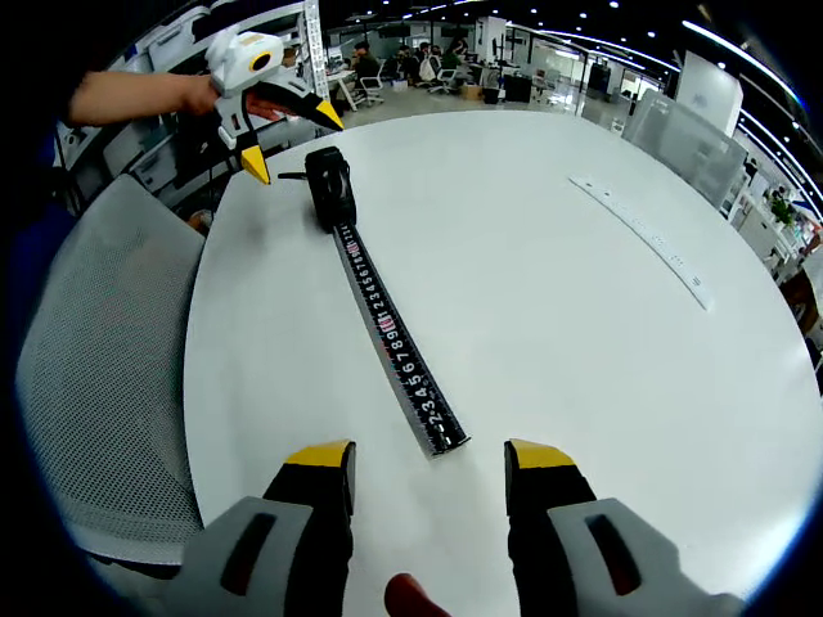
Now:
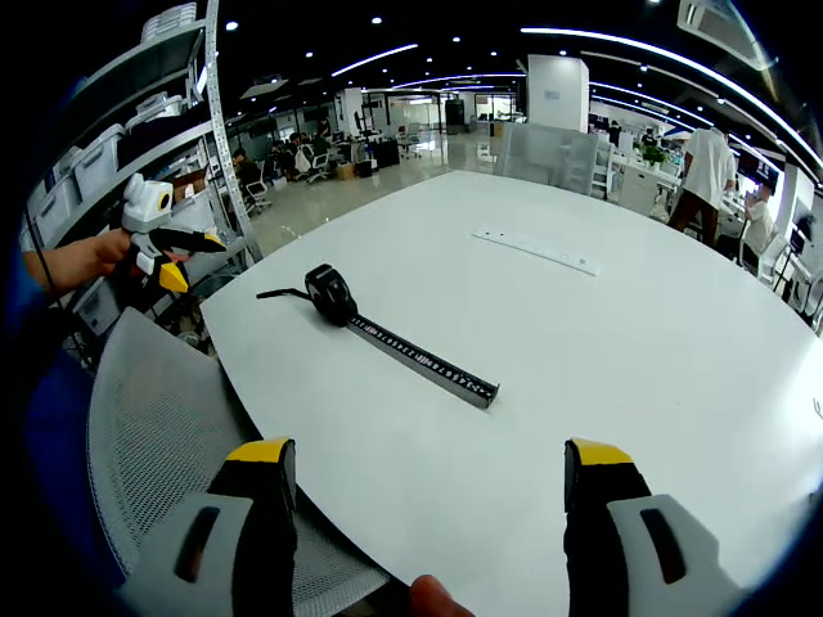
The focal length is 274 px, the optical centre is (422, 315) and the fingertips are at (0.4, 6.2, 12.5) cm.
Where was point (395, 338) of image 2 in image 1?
[372, 273]
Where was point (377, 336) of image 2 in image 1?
[354, 260]
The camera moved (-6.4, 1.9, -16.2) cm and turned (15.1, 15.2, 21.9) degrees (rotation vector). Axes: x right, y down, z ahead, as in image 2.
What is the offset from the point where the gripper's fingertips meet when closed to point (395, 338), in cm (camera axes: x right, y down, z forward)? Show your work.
Same point in image 1: (372, 273)
Lens distortion: small
With the camera's turn undone = (372, 273) rotated by (-15.1, -15.2, -21.9) degrees = (293, 383)
Parallax in x = 293 - 395 = -102 px
Pixels from centre = 293 - 422 = -129 px
Depth = (focal length · move right - pixels from centre · move ahead) / parallax = (274 · (-6.4) - (-129) · (-16.2)) / (-102) = (-1753.6 - 2089.8) / (-102) = -3843.4 / (-102) = 37.7 cm
Right of the camera ≈ -3.8 cm
Down from the camera ≈ 3.3 cm
From the fingertips = (right, down, depth) - fingertips = (-3.8, 3.3, 37.7) - (0.4, 6.2, 12.5) = (-4.2, -2.9, 25.2) cm
Is that point where the fingertips would close? no
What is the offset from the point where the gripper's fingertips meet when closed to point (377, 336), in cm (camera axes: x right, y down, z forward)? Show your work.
Same point in image 1: (354, 260)
Lens distortion: small
With the camera's turn undone = (354, 260) rotated by (-15.1, -15.2, -21.9) degrees = (268, 377)
Parallax in x = 268 - 377 = -109 px
Pixels from centre = 268 - 422 = -154 px
Depth = (focal length · move right - pixels from centre · move ahead) / parallax = (274 · (-6.4) - (-154) · (-16.2)) / (-109) = (-1753.6 - 2494.8) / (-109) = -4248.4 / (-109) = 39.0 cm
Right of the camera = (x - centre x) · depth / focal length = (377 - 422) · 39.0 / 274 = -6.4 cm
Down from the camera = (y - centre y) · depth / focal length = (336 - 315) · 39.0 / 274 = 3.0 cm
From the fingertips = (right, down, depth) - fingertips = (-6.4, 3.0, 39.0) - (0.4, 6.2, 12.5) = (-6.8, -3.2, 26.5) cm
Is that point where the fingertips would close? no
